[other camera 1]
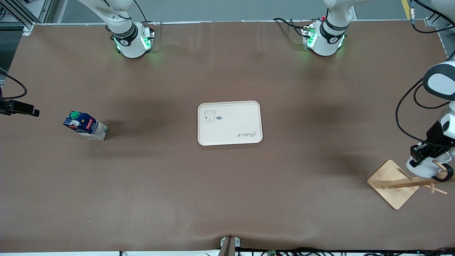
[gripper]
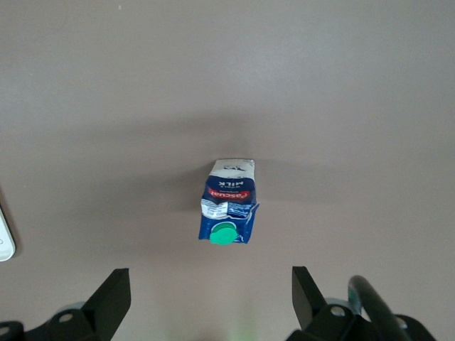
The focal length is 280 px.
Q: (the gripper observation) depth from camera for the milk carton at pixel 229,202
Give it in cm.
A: 34.5
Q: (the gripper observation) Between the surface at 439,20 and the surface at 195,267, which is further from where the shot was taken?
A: surface at 195,267
